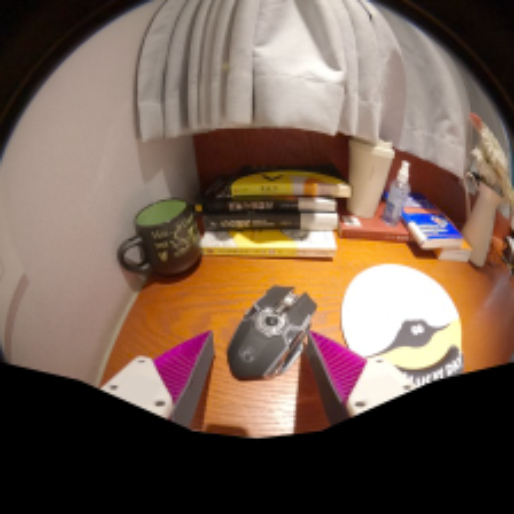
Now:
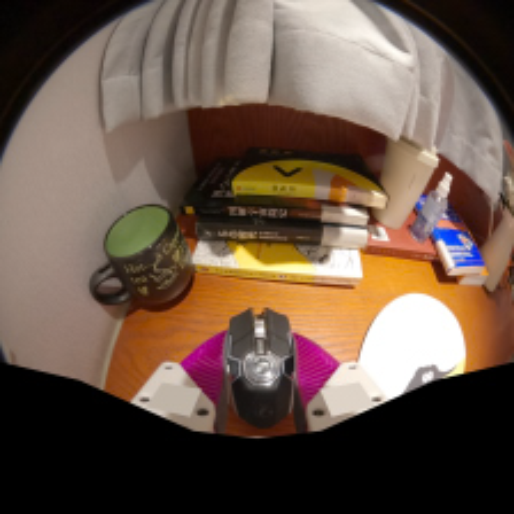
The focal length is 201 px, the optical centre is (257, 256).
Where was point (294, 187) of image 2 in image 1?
[277, 186]
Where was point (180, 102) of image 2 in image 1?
[194, 126]
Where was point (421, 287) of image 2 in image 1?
[396, 260]
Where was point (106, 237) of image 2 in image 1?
[136, 217]
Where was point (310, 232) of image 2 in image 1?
[291, 218]
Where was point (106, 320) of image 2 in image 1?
[125, 288]
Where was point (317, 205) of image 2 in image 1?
[295, 198]
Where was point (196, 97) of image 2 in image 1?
[206, 123]
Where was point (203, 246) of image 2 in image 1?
[208, 235]
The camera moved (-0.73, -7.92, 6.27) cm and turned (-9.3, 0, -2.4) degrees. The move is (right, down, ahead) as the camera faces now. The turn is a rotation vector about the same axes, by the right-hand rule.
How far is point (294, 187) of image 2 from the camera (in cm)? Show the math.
Match in image 1: (277, 186)
Lens distortion: small
Corrected for the turn = (277, 186) rotated by (9.3, 0, 2.4) degrees = (282, 148)
Shift in y = 148 - 187 = -39 px
Pixels from centre = 148 - 256 = -108 px
Depth = (focal length * move down - pixels from centre * move ahead) / shift = (201 * (-7.92) - (-108) * 6.27) / (-39) = (-1591.92 - (-677.16)) / (-39) = -914.76 / (-39) = 23.5 cm
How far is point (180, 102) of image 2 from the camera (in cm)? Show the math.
Match in image 1: (194, 126)
Lens distortion: too large to triangulate
Depth by eye ≈ 14.3 cm
